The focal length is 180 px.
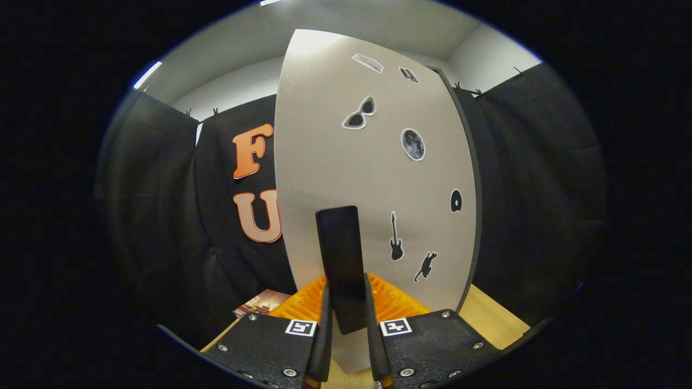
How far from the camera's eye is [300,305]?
9.2 cm

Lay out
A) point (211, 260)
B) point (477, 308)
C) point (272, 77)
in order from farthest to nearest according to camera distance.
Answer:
1. point (272, 77)
2. point (211, 260)
3. point (477, 308)

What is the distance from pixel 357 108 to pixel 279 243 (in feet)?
2.550

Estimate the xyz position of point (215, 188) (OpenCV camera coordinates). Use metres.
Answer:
(-0.756, -0.081, 0.773)

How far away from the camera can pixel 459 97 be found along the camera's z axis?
740 millimetres

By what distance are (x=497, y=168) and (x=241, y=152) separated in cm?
141.7

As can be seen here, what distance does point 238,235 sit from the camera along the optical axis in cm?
78.6

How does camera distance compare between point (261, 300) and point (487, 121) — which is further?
point (487, 121)

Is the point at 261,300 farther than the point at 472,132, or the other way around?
the point at 472,132

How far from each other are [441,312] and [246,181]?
3.039 feet

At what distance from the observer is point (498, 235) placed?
75.5 centimetres

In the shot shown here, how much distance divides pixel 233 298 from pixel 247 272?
10.31 inches

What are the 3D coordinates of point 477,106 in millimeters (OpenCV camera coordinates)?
(792, -682, 732)

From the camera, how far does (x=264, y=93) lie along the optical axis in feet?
2.613

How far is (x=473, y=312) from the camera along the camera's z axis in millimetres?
446

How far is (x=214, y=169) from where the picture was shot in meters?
0.773

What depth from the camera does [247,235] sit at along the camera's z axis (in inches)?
30.86

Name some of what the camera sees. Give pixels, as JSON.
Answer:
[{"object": "tall grey shoe cabinet door", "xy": [335, 151]}, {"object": "flat black handle", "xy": [339, 248]}]
